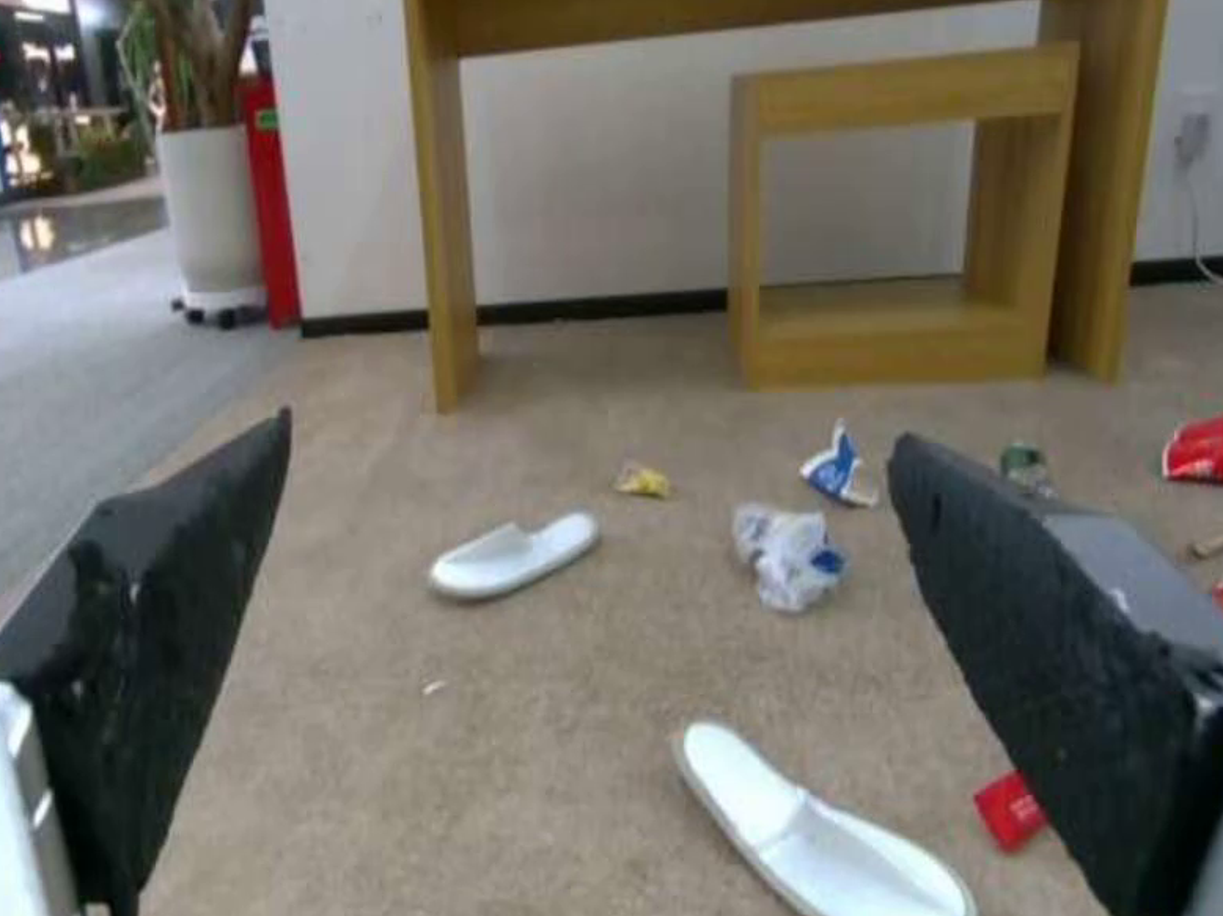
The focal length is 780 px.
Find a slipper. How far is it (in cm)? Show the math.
Position in the image: (876, 893)
Opposite edges: (785, 899), (840, 811)
Span in the image = sqrt((840 - 785)**2 + (899 - 811)**2) = 104 px
Real span ~ 7.7 cm
Depth = focal length * real span / span in the image = 780 * 7.7 / 104 = 57.8 cm
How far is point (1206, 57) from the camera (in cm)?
181.3
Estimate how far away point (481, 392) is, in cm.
167.7
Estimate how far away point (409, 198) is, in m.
2.08
